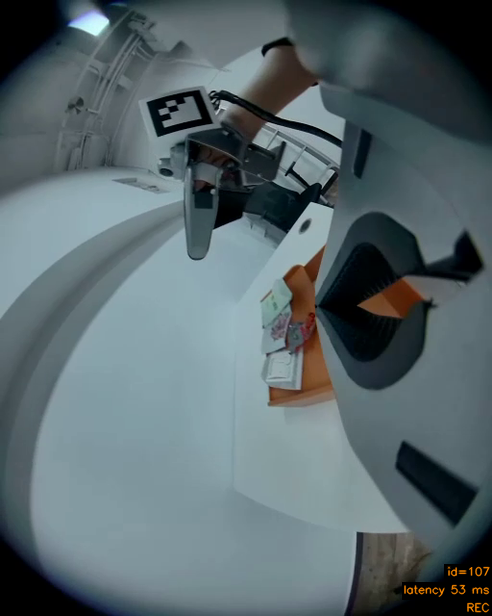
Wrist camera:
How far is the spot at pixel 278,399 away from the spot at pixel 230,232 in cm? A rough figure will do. Between the spot at pixel 278,399 and the spot at pixel 230,232, the distance is 181 cm.
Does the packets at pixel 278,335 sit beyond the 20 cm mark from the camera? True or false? true
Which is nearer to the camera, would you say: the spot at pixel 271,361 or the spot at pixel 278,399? Out of the spot at pixel 271,361 and the spot at pixel 278,399, closest to the camera is the spot at pixel 278,399.
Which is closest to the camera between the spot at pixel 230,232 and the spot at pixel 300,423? Between the spot at pixel 230,232 and the spot at pixel 300,423, the one that comes first in depth is the spot at pixel 300,423.
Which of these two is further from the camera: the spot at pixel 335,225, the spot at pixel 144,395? Of the spot at pixel 335,225 and the spot at pixel 144,395, the more distant from the viewpoint is the spot at pixel 144,395.
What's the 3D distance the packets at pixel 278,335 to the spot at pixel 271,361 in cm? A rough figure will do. The distance separating the packets at pixel 278,335 and the spot at pixel 271,361 is roughly 5 cm.
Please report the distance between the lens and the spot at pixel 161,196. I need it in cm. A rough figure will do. The camera's distance to the spot at pixel 161,196 comes out to 102 cm.
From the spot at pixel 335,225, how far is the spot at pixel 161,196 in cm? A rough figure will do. Measured point to point, the spot at pixel 335,225 and the spot at pixel 161,196 are 158 cm apart.
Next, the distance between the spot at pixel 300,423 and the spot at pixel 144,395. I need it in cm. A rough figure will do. The vector from the spot at pixel 300,423 to the spot at pixel 144,395 has a length of 43 cm.
